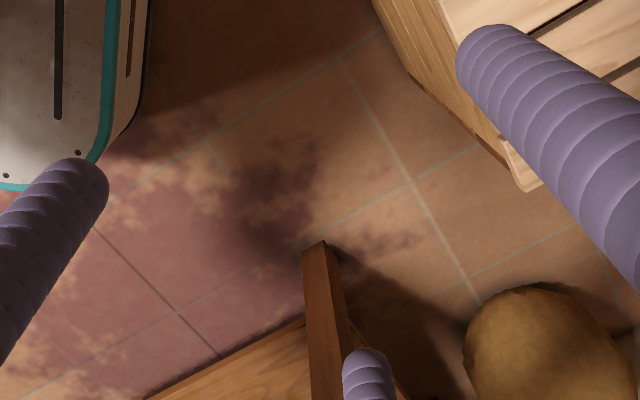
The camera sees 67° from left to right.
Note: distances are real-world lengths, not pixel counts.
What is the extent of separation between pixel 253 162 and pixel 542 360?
678 mm

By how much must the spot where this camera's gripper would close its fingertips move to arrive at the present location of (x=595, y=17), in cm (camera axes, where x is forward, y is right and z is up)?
(27.2, 23.6, 15.8)

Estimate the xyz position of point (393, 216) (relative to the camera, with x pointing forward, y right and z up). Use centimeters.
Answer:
(105.5, 15.9, -3.6)

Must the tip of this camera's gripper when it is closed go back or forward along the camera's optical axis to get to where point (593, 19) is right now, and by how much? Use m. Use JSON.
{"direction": "forward", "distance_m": 0.273}

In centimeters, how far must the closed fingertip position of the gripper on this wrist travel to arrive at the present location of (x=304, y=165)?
84.9

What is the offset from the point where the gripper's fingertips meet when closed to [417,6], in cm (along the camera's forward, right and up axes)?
(37.2, 10.6, 20.8)

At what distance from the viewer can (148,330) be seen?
1143 millimetres

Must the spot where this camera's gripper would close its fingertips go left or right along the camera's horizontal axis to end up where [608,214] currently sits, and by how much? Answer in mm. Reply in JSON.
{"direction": "right", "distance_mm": 36}

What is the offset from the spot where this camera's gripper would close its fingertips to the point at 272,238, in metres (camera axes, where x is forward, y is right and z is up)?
(0.916, -0.100, -0.080)

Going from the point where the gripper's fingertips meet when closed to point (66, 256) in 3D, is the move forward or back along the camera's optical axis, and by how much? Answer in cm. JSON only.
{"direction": "back", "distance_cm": 3.7}

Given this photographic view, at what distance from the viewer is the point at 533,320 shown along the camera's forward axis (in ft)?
3.30

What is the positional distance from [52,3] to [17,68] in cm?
9.8

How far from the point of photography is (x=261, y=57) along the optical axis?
2.904ft

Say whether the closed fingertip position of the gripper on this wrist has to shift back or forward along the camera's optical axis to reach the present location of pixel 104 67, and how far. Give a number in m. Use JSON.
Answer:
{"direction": "forward", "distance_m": 0.486}

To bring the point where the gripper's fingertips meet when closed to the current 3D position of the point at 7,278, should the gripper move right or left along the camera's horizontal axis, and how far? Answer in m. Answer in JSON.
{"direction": "left", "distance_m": 0.053}

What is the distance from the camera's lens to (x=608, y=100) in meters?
0.07

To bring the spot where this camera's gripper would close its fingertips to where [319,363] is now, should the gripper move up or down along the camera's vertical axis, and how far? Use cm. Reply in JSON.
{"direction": "down", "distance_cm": 25.4}

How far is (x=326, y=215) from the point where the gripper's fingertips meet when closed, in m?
0.90

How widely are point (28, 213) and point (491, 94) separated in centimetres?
9.5

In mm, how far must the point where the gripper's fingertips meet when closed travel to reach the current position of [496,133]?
395
